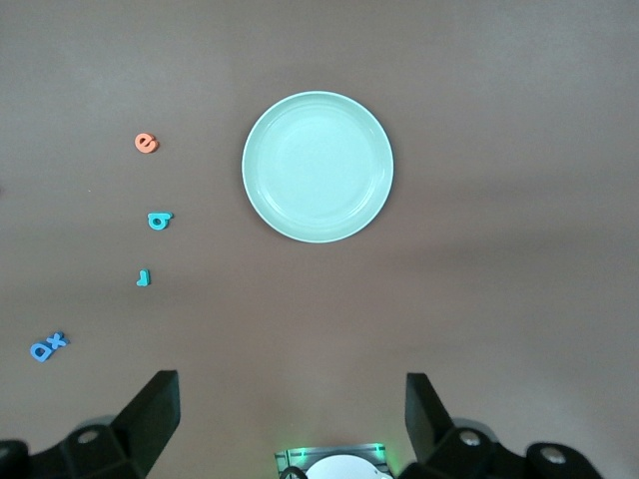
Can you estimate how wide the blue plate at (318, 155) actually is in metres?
0.198

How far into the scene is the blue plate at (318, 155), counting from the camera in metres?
0.524

